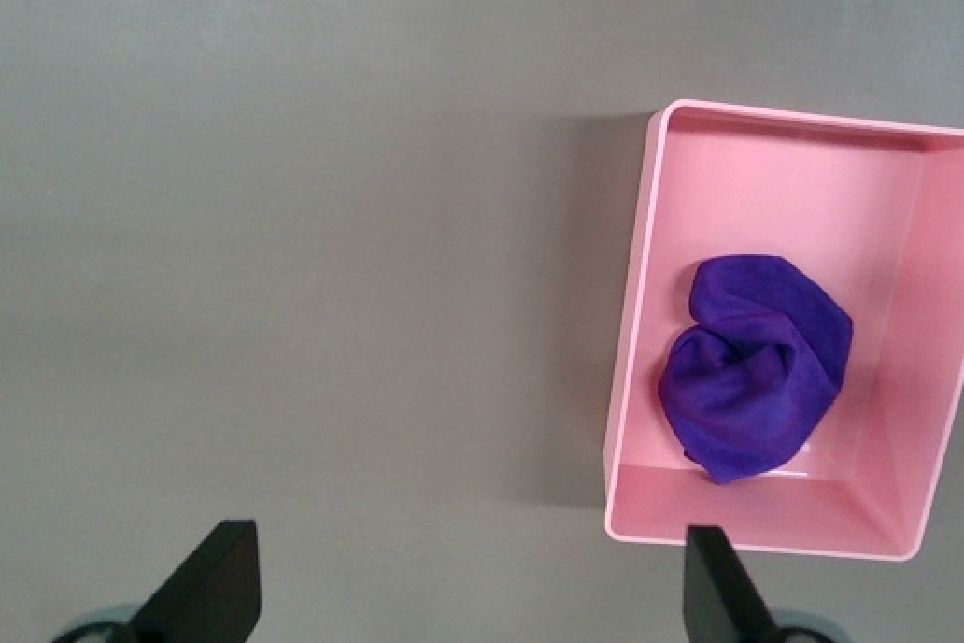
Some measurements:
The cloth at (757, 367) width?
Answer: I'd put it at 13.7 cm.
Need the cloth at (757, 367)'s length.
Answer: It's about 19.6 cm long.
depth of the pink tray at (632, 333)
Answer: Roughly 49.7 cm.
